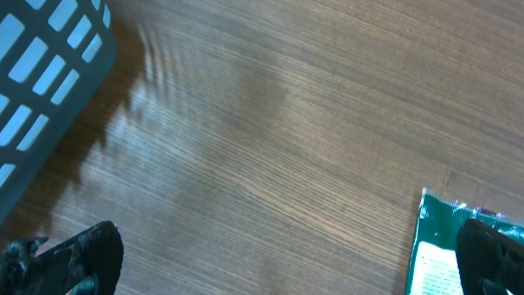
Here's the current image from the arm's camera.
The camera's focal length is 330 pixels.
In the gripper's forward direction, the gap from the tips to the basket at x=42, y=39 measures 11.8 centimetres.
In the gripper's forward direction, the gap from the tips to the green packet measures 10.3 centimetres.
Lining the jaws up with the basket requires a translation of 14.3 centimetres left and 3.4 centimetres up.
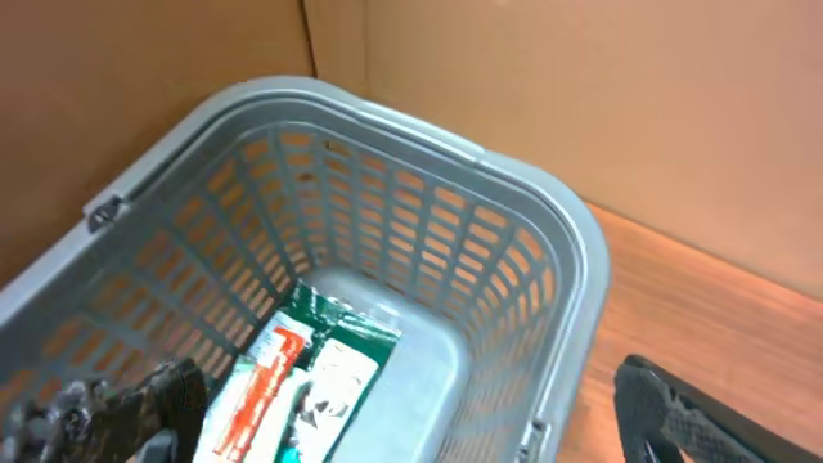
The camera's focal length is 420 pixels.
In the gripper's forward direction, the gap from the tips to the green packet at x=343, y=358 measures 27.2 centimetres.
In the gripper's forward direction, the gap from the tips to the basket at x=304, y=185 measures 28.8 centimetres.
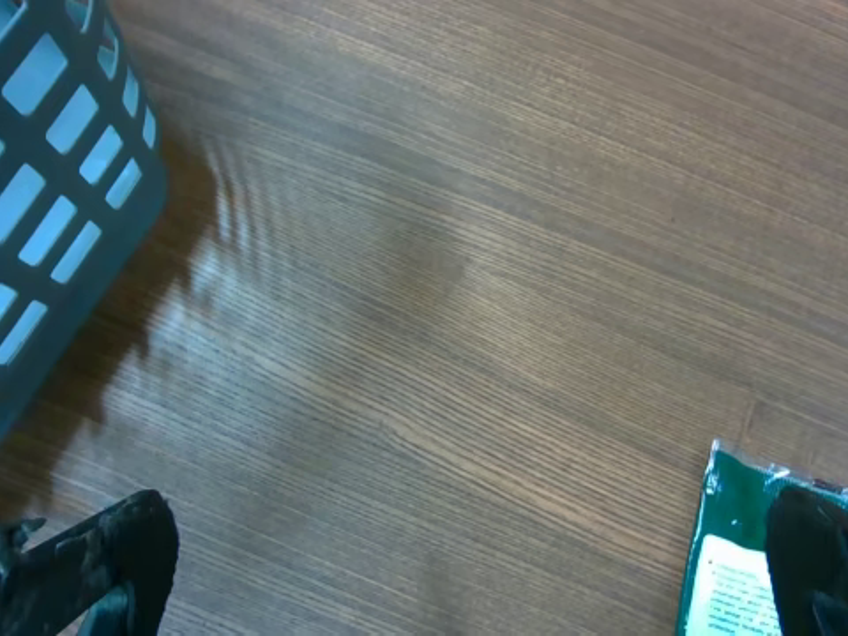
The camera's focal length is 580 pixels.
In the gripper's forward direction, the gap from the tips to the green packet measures 10.9 centimetres.
